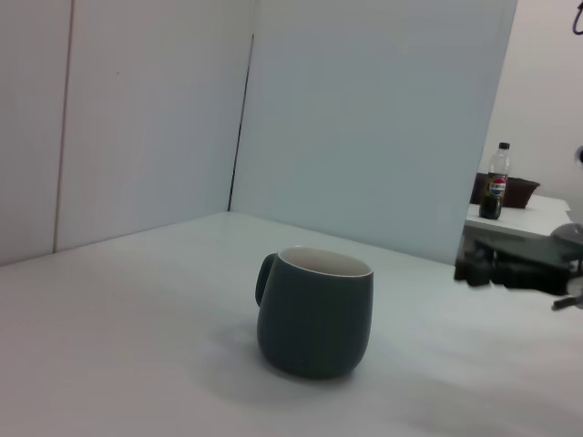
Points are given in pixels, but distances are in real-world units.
### The spot at pixel (530, 316) from the spot at pixel (335, 73), distance? Roughly is fine.
47 centimeters.

### What's farther from the viewpoint: the cup at (316, 311) or the bottle at (493, 193)?
The bottle.

### Give me the direct distance from the spot at pixel (330, 287) to the cup at (316, 311). Roughly is fine.
2 centimeters.

### What distance is the spot at pixel (24, 212) from the camera at? Roughly is fine.
58 centimeters.

